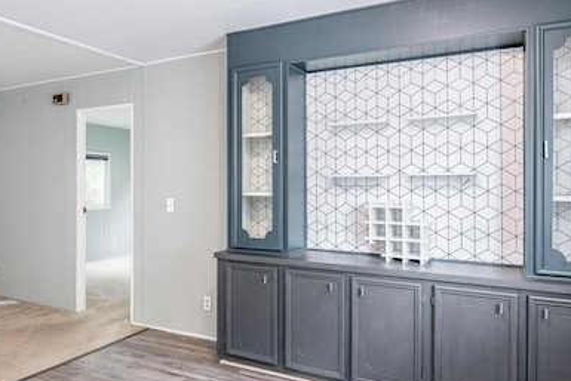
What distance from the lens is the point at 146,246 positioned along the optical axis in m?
4.30

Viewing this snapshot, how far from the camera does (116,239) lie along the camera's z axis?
28.6 ft

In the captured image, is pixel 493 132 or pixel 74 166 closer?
pixel 493 132

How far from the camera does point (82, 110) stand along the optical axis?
15.6 ft

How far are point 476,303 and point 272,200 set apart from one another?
1476mm

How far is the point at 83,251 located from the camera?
16.0 ft

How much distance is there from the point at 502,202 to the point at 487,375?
41.7 inches

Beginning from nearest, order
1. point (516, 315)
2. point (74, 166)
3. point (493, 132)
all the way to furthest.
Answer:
point (516, 315) → point (493, 132) → point (74, 166)

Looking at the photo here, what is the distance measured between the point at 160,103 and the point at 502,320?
3206mm

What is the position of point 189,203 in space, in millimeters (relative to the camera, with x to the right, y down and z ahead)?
(-873, 121, 4090)

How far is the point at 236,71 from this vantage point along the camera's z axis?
3.50m

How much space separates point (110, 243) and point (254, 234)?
235 inches

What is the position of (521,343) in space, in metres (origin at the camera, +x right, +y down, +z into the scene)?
(1.25, 0.82, 2.61)

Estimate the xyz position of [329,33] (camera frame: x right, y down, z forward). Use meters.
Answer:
(0.29, -1.06, 3.20)

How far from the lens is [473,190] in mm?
3156

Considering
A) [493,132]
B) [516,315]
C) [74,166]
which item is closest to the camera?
[516,315]

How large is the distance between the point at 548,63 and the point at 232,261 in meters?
2.31

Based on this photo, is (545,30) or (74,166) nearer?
(545,30)

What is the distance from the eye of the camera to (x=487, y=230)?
10.2 feet

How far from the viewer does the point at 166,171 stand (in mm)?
4197

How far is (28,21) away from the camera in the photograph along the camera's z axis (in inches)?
124

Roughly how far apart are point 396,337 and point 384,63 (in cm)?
185
